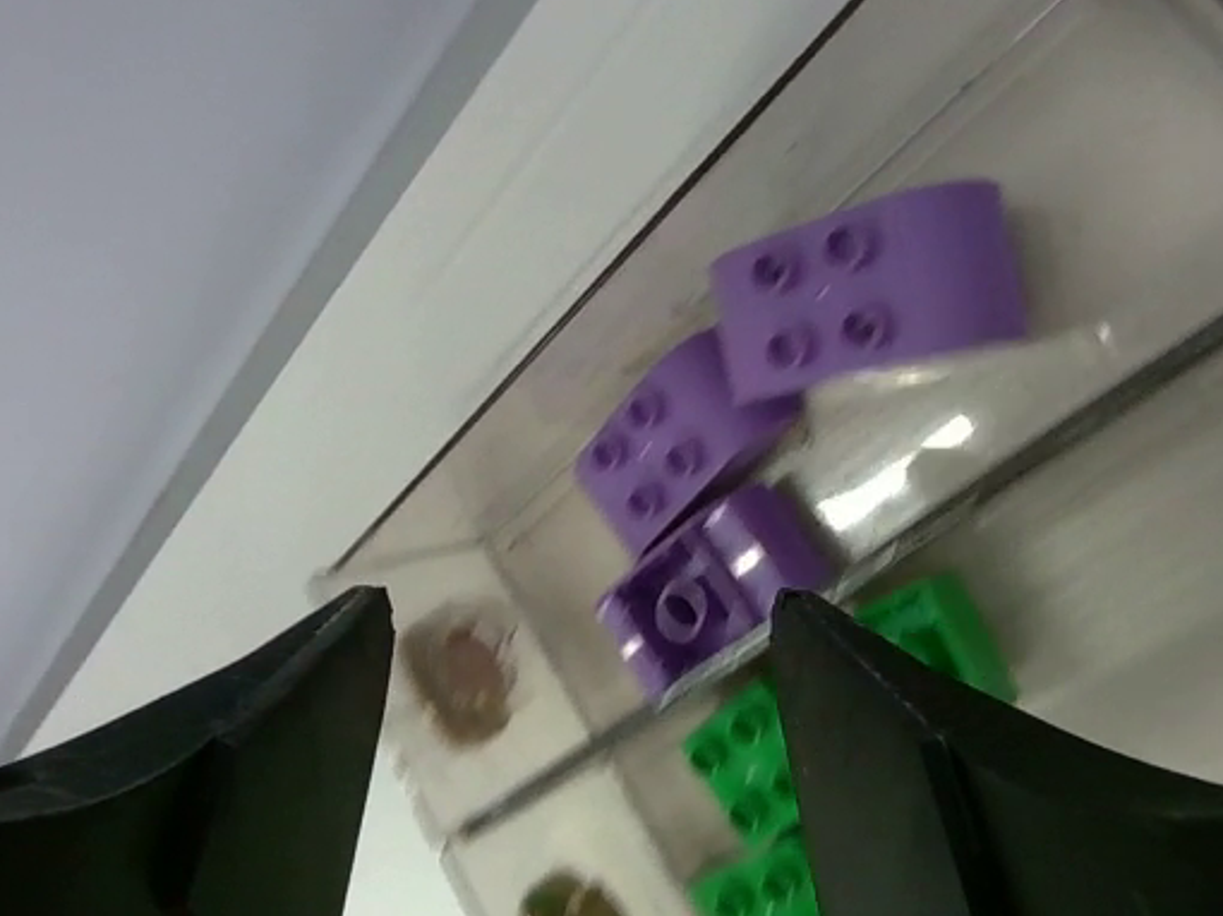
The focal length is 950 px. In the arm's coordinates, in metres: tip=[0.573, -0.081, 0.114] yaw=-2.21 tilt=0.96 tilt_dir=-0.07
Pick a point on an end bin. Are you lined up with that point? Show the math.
End bin: pixel (1185, 145)
Spot straight below the gripper: (839, 528)
Error right in the picture ≈ 0.069 m
Error up in the picture ≈ 0.080 m
Picture right, in the arm's axes = (cos(yaw), sin(yaw)) = (cos(-2.21), sin(-2.21)) = (-0.597, -0.803)
Picture up, in the arm's axes = (-sin(yaw), cos(yaw)) = (0.803, -0.597)
Move = error right × picture right + error up × picture up = 0.069 × (-0.597, -0.803) + 0.080 × (0.803, -0.597) = (0.023, -0.103) m
Target = tip + move = (0.573, -0.081) + (0.023, -0.103) = (0.596, -0.184) m
Distance to move = √(0.023² + (-0.103)²) = 0.106 m
Lined up (within 0.02 m)? 0.106 ≥ 0.02, so no
